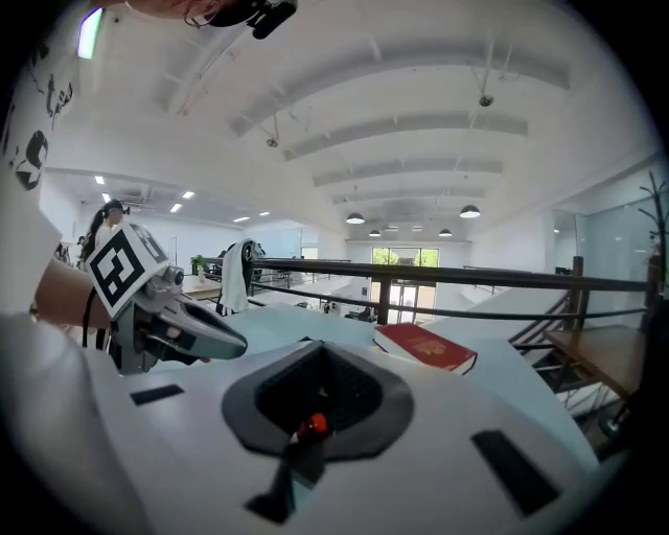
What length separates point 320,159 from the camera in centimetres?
371.2

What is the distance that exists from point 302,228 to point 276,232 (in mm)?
1035

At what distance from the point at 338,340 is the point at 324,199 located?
5.435 m

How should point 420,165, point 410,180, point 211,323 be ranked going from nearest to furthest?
point 211,323
point 420,165
point 410,180

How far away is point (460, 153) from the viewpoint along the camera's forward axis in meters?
2.592

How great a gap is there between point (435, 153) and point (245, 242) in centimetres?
447.4

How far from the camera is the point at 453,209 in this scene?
15.950 feet

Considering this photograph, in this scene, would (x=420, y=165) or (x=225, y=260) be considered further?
(x=420, y=165)

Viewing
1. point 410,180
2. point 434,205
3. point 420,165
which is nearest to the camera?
point 420,165

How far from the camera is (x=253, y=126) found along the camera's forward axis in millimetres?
2154

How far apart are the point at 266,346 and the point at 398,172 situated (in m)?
4.715

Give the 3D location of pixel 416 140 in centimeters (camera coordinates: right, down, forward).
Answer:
(187.4, -275.9, 267.2)

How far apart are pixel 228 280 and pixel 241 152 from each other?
3.391m

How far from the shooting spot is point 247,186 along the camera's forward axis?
3.043 m

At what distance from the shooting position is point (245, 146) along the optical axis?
2.759 metres

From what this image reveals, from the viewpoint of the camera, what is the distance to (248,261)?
3.098 feet

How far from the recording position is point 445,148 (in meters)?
2.690

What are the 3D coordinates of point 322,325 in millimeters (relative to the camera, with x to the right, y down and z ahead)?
(-40, 276, 711)

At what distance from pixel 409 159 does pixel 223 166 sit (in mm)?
4343

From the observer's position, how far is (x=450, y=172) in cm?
328.2

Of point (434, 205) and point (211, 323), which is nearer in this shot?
point (211, 323)

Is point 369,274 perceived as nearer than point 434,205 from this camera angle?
Yes

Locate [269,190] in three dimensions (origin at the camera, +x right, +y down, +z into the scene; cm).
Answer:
(-151.5, -185.9, 352.5)
